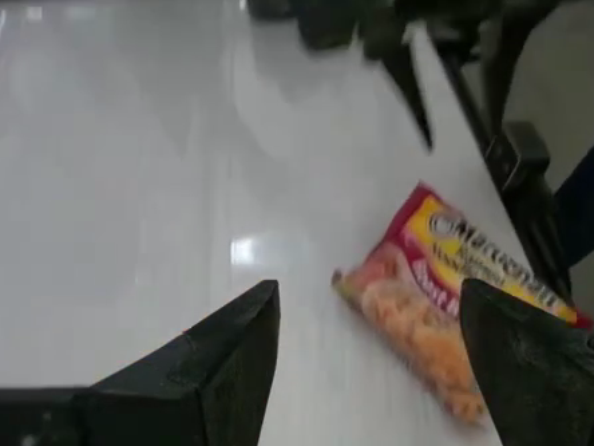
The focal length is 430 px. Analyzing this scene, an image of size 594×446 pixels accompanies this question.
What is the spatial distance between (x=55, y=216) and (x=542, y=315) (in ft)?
1.34

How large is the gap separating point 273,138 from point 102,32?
30.5 centimetres

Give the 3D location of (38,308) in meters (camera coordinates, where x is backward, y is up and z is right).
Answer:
(-0.343, -0.065, -0.196)

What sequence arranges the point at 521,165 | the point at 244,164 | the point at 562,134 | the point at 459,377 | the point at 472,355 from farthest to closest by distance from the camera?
the point at 562,134
the point at 244,164
the point at 521,165
the point at 459,377
the point at 472,355

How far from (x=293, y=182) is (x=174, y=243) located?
0.11 meters

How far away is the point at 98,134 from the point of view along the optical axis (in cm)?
45.3

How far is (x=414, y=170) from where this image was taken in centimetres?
38.4

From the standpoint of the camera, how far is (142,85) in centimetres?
49.5

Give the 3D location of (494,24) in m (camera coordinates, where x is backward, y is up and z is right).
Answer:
(-0.250, 0.119, 0.118)

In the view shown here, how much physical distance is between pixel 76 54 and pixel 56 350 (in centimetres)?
37.8

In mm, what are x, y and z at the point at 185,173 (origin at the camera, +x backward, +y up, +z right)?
(-411, 46, -102)

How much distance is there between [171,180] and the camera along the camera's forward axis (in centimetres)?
40.8

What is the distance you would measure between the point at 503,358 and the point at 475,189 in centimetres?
30.9

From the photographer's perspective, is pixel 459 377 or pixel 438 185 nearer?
pixel 459 377

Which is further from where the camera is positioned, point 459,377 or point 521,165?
point 521,165

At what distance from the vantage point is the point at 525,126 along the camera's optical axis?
33.8cm

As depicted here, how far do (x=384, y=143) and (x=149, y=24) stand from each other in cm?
36.1

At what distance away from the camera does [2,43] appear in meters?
0.57

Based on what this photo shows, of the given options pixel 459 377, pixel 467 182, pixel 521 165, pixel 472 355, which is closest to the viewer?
pixel 472 355

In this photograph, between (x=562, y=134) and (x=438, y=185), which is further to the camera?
(x=562, y=134)

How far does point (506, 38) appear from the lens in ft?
0.81

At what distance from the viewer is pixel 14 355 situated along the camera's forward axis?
0.32 m

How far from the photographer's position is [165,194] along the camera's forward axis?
39.8 cm
